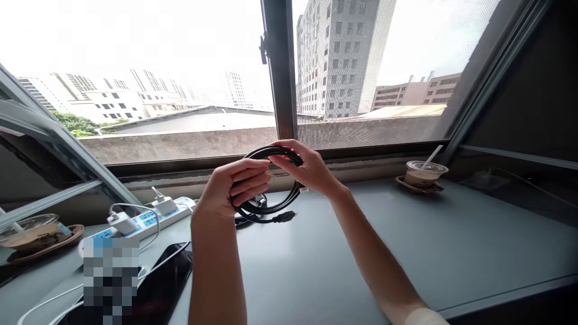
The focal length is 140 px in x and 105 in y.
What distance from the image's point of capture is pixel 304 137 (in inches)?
75.27

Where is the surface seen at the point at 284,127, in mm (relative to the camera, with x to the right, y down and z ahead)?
(-12, -154, 461)

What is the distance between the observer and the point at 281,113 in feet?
1.43

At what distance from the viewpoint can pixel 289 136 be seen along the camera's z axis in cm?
48.2

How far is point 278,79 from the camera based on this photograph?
1.266 feet

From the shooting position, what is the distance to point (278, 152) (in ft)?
0.73

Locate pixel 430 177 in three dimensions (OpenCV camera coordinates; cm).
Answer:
(44.1, 5.8, 43.9)

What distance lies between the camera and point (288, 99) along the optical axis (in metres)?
0.42

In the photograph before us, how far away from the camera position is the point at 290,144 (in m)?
0.21

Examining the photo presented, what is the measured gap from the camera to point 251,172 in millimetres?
162

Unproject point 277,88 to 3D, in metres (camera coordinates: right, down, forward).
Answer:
(-0.032, -0.276, 0.397)

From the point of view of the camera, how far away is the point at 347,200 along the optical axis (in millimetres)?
200
